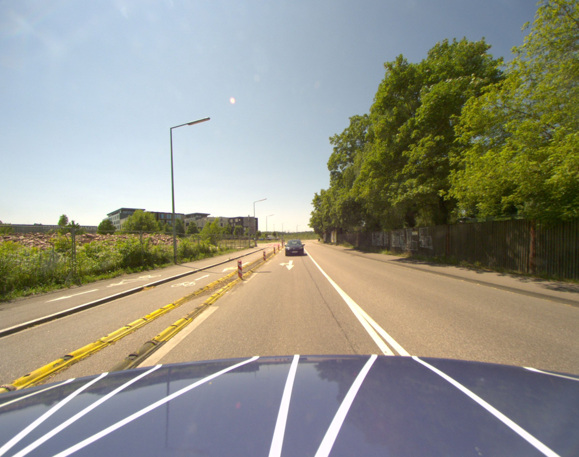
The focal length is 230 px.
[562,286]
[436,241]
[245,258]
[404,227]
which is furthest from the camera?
[245,258]

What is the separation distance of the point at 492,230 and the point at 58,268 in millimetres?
17038

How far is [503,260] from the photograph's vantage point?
898 cm

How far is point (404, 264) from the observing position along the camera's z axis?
12.8 m

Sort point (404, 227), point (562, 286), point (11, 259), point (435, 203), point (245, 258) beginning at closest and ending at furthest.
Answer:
1. point (562, 286)
2. point (11, 259)
3. point (435, 203)
4. point (404, 227)
5. point (245, 258)

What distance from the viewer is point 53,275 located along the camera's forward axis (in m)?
7.77

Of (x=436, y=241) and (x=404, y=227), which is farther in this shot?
(x=404, y=227)

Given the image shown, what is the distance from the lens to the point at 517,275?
8.36 m

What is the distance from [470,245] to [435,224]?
383 cm

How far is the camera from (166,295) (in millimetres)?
7332

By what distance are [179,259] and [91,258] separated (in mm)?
5036

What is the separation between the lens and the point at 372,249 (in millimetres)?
22085

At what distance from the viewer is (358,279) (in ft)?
29.7

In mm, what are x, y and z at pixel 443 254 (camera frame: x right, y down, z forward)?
(8519, 1418, 12291)

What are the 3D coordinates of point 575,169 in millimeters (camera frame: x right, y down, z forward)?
(6348, -1314, 4939)

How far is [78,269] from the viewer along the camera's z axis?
8.63 meters

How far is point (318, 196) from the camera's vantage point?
53190 millimetres

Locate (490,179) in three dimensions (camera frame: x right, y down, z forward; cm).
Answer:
(731, -175, 817)

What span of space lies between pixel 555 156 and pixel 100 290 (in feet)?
45.9

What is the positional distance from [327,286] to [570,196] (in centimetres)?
777

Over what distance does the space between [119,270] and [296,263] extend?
9.56 metres

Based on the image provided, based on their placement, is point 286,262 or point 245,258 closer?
point 286,262
